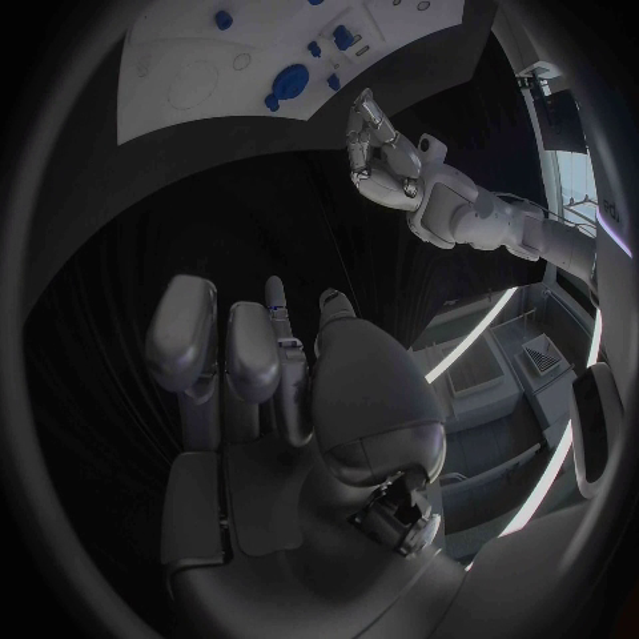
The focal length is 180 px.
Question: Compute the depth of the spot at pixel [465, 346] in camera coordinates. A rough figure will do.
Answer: 4 feet.

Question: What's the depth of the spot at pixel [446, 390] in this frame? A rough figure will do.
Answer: About 6 feet from the camera.

